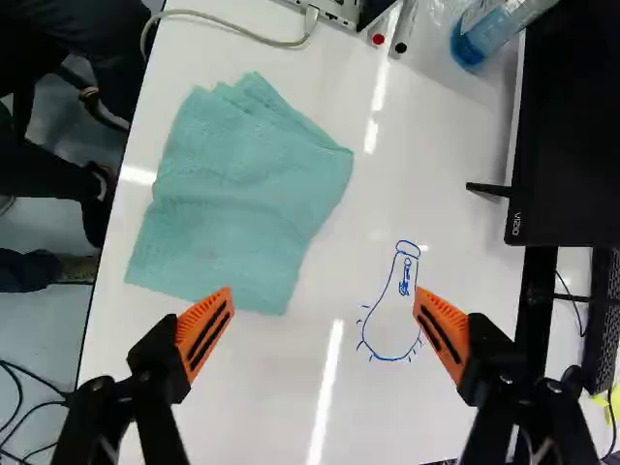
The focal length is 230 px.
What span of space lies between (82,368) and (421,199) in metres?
0.442

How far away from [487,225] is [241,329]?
1.316ft

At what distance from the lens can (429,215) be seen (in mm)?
344

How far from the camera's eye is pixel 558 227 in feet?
0.889

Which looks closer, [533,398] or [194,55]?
[533,398]

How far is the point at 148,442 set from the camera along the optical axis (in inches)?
3.14

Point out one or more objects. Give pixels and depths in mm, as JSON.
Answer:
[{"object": "towel", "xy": [242, 193], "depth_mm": 242}, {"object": "monitor", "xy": [572, 126], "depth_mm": 277}, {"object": "tabletop", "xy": [281, 387], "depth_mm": 274}]

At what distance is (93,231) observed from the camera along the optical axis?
802mm

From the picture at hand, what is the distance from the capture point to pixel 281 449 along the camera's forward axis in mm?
272

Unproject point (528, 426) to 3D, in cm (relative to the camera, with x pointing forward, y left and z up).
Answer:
(10.0, -9.3, -8.3)

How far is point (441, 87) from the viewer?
35.5cm

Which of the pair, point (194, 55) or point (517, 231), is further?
point (517, 231)

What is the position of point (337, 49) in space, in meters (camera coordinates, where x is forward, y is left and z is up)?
(0.302, -0.024, 0.251)

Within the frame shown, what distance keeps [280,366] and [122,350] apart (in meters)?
0.163

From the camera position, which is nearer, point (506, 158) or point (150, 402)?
point (150, 402)

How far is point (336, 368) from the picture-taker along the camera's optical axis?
0.296 m

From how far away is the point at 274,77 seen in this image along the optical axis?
277mm

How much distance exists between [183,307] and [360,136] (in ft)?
0.980
